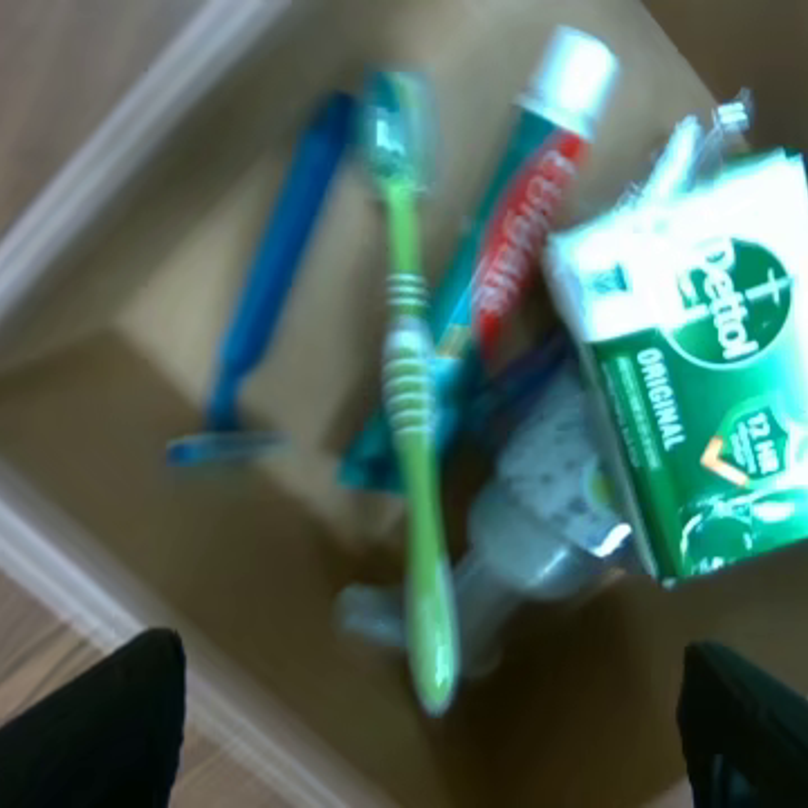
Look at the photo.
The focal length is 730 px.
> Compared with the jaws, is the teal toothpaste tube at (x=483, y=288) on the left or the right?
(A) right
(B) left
A
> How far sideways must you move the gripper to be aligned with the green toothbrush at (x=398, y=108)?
Left: 10 mm
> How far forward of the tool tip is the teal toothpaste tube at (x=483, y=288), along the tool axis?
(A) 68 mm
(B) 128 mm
B
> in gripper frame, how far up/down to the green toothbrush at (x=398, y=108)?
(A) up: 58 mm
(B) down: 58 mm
A
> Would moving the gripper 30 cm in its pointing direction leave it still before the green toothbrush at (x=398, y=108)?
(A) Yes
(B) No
B
